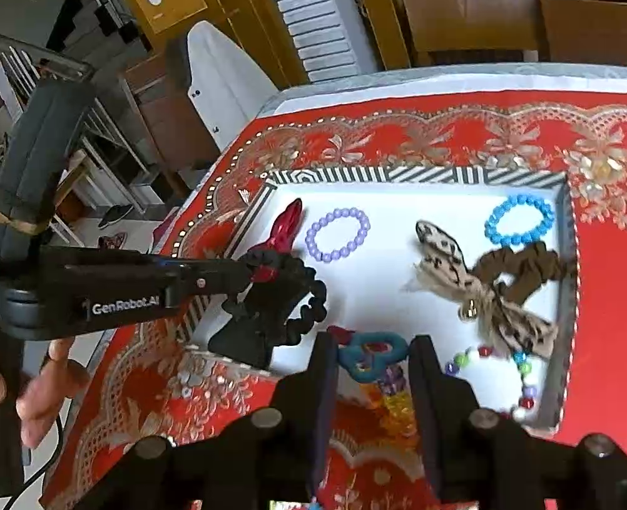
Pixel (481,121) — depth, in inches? 16.6 inches
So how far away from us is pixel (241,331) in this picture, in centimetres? 31.7 centimetres
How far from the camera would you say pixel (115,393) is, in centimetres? 38.3 centimetres
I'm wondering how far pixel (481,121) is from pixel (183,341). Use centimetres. 41.9 centimetres
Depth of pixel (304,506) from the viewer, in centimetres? 23.7 centimetres
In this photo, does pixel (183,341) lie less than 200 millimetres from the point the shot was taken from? no
